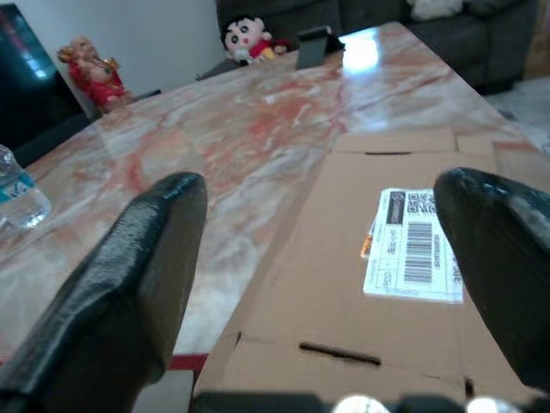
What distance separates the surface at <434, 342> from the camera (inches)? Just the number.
6.0
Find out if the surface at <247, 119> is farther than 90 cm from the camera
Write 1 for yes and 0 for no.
0
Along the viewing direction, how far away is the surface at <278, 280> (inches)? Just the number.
8.3
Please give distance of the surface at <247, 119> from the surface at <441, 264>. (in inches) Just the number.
16.5
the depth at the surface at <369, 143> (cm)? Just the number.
32.4
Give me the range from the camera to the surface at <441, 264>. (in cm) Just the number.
18.7
